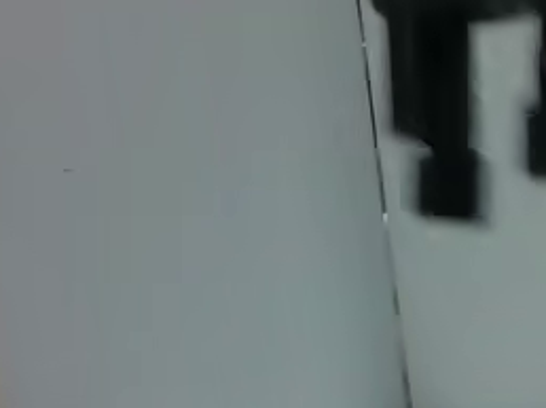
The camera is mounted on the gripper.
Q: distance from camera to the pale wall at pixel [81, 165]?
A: 68.7 cm
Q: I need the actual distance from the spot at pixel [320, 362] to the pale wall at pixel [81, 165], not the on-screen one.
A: 23.8 cm
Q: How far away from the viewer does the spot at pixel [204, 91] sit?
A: 77.4 cm
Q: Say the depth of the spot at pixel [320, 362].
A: 84.1 cm
